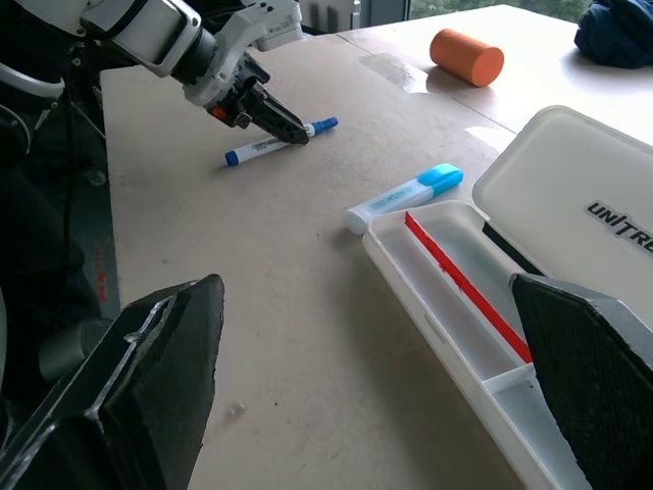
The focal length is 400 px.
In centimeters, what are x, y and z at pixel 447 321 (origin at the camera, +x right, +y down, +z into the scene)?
(7.3, 4.3, 23.6)

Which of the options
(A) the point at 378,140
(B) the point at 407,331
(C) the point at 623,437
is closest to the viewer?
(C) the point at 623,437

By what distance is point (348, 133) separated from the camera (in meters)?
0.412

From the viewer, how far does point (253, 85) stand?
0.346 meters

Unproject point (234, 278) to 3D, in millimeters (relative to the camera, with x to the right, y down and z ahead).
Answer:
(-60, 21, 271)

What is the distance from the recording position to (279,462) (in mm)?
186

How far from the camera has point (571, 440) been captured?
76 mm

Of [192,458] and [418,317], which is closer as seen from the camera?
[192,458]

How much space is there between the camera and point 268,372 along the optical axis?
22.0 cm

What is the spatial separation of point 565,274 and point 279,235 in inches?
7.50

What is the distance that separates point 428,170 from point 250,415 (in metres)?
0.234

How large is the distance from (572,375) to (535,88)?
0.507m

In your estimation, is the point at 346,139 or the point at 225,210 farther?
the point at 346,139

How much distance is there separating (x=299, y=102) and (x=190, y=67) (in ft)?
0.561

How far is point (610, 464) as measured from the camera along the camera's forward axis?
2.60 inches

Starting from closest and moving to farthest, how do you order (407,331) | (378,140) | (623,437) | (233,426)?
(623,437), (233,426), (407,331), (378,140)

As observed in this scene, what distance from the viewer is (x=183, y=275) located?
10.76 inches

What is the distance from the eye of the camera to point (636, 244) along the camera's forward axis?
21.6 cm

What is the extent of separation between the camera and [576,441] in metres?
0.074

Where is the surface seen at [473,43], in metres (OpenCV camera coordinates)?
(0.180, -0.245, 0.477)

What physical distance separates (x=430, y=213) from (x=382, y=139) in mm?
136
